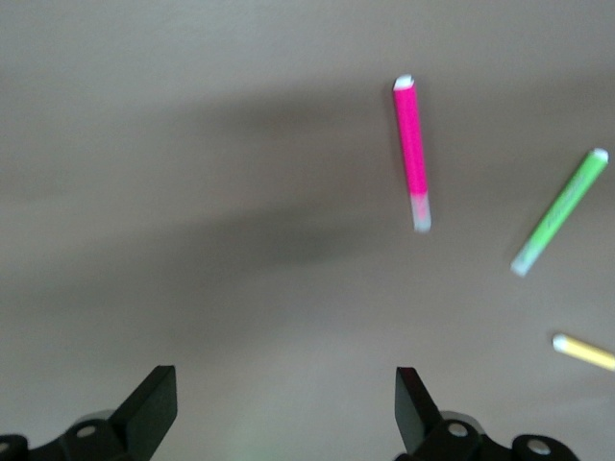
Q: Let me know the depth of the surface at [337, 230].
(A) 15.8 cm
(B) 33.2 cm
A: B
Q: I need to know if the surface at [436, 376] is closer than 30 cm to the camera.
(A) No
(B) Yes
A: A
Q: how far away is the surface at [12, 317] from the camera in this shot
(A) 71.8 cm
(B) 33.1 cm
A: B
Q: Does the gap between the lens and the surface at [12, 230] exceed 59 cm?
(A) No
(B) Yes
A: A
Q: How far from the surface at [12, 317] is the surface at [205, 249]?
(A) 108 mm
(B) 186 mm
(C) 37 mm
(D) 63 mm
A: B
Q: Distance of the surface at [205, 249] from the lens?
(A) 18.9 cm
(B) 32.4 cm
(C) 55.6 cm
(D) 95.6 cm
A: B
